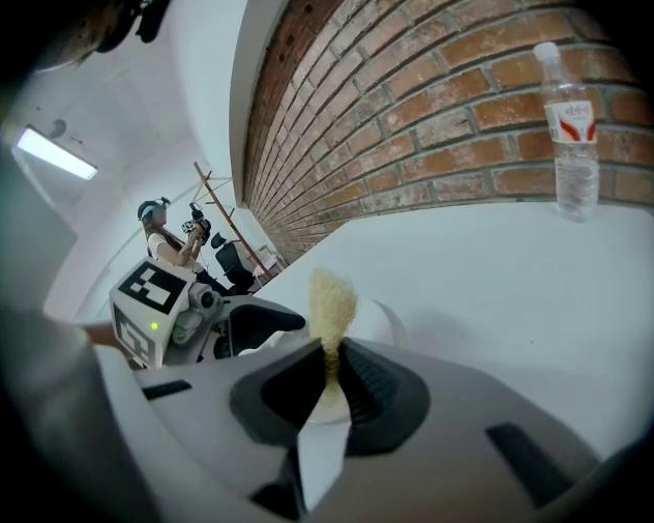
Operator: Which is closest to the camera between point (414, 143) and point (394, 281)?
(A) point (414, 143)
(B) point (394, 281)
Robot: B
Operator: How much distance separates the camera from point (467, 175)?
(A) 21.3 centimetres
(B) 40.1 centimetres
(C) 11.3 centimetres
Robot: A
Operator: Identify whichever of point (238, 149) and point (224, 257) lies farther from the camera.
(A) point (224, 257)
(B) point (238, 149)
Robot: A
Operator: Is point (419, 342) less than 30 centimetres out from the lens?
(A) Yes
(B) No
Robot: A
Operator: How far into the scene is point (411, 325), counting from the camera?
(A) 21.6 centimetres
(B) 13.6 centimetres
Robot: B
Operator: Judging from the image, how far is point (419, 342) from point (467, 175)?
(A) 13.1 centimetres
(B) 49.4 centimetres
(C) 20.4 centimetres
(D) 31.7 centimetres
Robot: D
